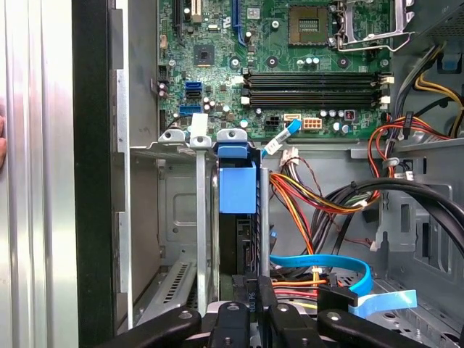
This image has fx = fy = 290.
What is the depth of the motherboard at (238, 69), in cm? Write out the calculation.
Real span ~ 24.5 cm
Edge pixels: (158, 69), (388, 69)
Apparent span = 388 - 158 = 230 px
Depth = focal length * real span / apparent span = 290 * 24.5 / 230 = 30.9 cm
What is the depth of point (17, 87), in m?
0.320
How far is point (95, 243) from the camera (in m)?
0.150
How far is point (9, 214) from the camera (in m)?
0.324
